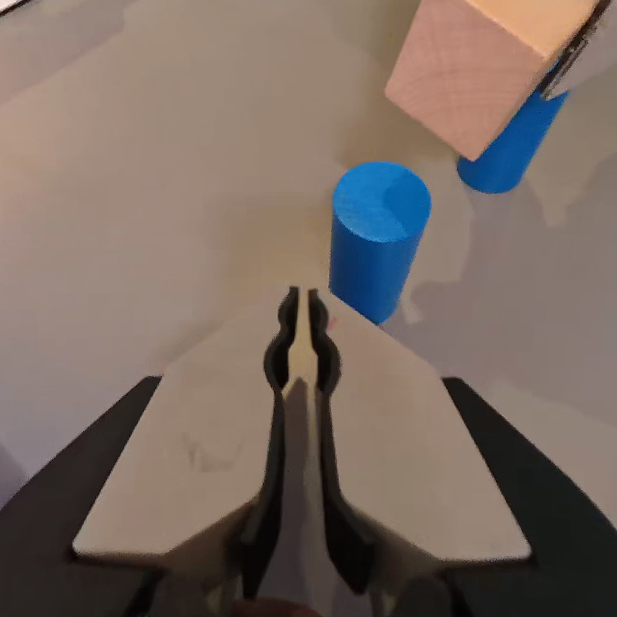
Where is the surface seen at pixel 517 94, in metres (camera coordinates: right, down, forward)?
(0.045, -0.045, 0.105)

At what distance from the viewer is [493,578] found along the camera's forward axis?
6.0 centimetres

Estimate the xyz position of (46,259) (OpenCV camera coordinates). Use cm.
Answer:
(-11.5, -2.0, 20.7)

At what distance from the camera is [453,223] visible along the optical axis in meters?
0.21

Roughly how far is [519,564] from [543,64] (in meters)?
0.09

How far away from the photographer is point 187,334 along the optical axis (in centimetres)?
19.0

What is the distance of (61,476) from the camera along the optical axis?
0.07m

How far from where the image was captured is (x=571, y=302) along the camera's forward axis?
0.637 ft

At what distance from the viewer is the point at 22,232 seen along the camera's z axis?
213mm

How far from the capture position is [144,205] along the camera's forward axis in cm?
22.0

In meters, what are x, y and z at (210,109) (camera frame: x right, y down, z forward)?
(-0.051, -0.100, 0.247)

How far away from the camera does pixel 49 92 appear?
0.25 metres

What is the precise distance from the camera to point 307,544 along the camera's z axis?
0.505ft
